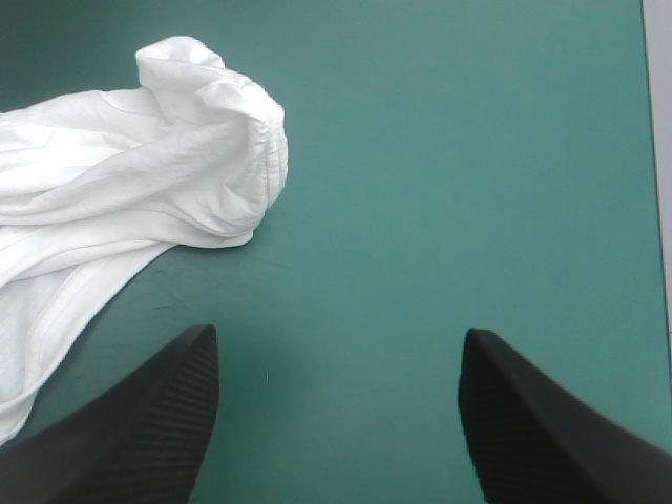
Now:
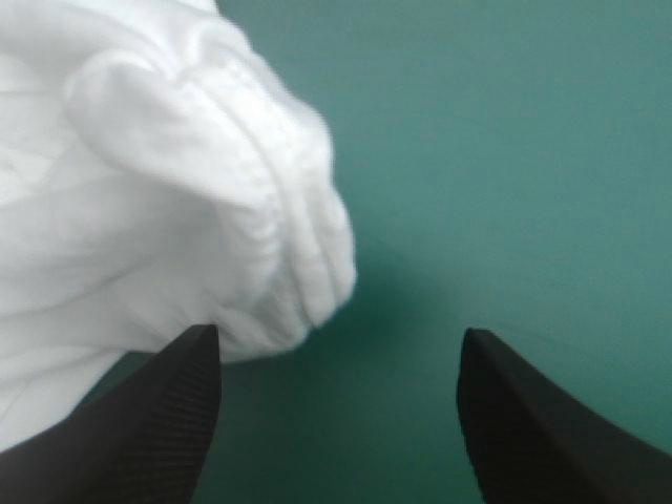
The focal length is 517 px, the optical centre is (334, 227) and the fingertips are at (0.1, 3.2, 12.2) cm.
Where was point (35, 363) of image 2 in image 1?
[118, 248]
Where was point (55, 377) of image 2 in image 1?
[125, 258]
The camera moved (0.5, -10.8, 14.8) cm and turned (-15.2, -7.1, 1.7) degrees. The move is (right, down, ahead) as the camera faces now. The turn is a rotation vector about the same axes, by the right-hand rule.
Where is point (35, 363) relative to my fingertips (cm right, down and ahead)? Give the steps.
Match in image 1: (118, 248)
Lens distortion: small
Without the rotation = (118, 248) rotated by (15.2, 7.1, -1.7) degrees = (185, 116)
Shift in y = 116 - 363 = -247 px
Pixels from centre = 116 - 227 = -111 px
Depth = (focal length * move down - pixels from centre * move ahead) / shift = (517 * (-10.8) - (-111) * 14.8) / (-247) = (-5583.6 - (-1642.8)) / (-247) = -3940.8 / (-247) = 16.0 cm
Right of the camera ≈ -9.1 cm
Down from the camera ≈ 4.2 cm
Offset = (right, down, depth) - fingertips = (-9.1, 4.2, 16.0) - (0.1, 3.2, 12.2) = (-9.2, 1.0, 3.8) cm
Between the fingers? no
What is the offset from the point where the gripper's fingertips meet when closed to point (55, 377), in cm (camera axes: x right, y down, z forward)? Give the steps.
Match in image 1: (125, 258)
Lens distortion: small
Without the rotation = (125, 258) rotated by (15.2, 7.1, -1.7) degrees = (193, 126)
Shift in y = 126 - 377 = -251 px
Pixels from centre = 126 - 227 = -101 px
Depth = (focal length * move down - pixels from centre * move ahead) / shift = (517 * (-10.8) - (-101) * 14.8) / (-251) = (-5583.6 - (-1494.8)) / (-251) = -4088.8 / (-251) = 16.3 cm
Right of the camera = (x - centre x) * depth / focal length = (55 - 334) * 16.3 / 517 = -8.8 cm
Down from the camera = (y - centre y) * depth / focal length = (377 - 227) * 16.3 / 517 = 4.7 cm
Offset = (right, down, depth) - fingertips = (-8.8, 4.7, 16.3) - (0.1, 3.2, 12.2) = (-8.9, 1.5, 4.1) cm
Between the fingers? no
